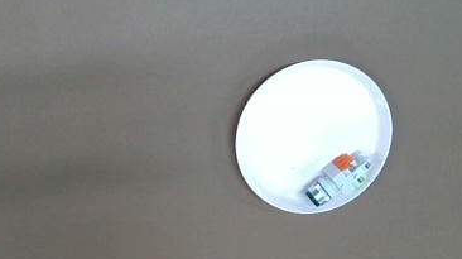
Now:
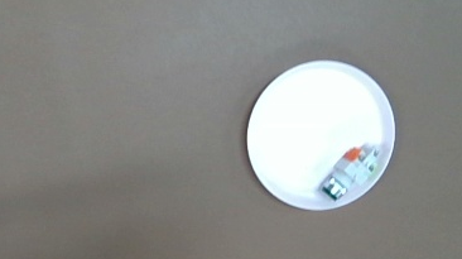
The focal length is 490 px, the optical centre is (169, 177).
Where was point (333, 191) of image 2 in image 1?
[317, 197]
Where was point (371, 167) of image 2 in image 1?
[360, 178]
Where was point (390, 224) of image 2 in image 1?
[367, 233]
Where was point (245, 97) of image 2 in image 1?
[241, 86]
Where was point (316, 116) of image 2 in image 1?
[312, 116]
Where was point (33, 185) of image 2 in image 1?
[0, 152]
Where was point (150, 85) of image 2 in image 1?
[140, 60]
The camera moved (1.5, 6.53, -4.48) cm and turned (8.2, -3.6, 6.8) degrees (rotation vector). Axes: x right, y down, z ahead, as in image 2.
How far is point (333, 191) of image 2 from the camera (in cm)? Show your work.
Same point in image 1: (317, 197)
Lens distortion: small
Corrected for the turn = (317, 197) rotated by (-8.2, 3.6, -6.8) degrees = (359, 249)
Shift in y = 249 - 191 = 58 px
Pixels from centre = 249 - 177 = 72 px
Depth = (focal length * move down - pixels from centre * move ahead) / shift = (490 * 6.53 - 72 * (-4.48)) / 58 = (3199.7 - (-322.56)) / 58 = 3522.26 / 58 = 60.7 cm
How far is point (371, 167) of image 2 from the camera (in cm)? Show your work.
Same point in image 1: (360, 178)
Lens distortion: small
Corrected for the turn = (360, 178) rotated by (-8.2, 3.6, -6.8) degrees = (401, 224)
Shift in y = 224 - 167 = 57 px
Pixels from centre = 224 - 177 = 47 px
Depth = (focal length * move down - pixels from centre * move ahead) / shift = (490 * 6.53 - 47 * (-4.48)) / 57 = (3199.7 - (-210.56)) / 57 = 3410.26 / 57 = 59.8 cm
